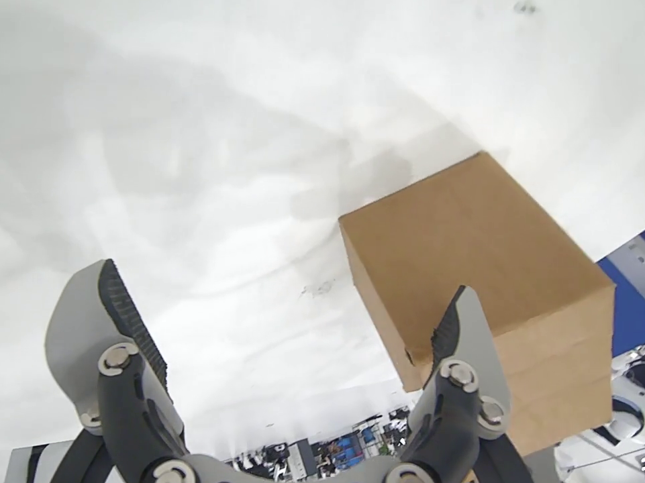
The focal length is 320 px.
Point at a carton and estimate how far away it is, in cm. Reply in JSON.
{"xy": [473, 256], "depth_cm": 13.3}
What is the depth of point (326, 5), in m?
0.09
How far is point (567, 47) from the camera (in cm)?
11.8
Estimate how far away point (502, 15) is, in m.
0.10
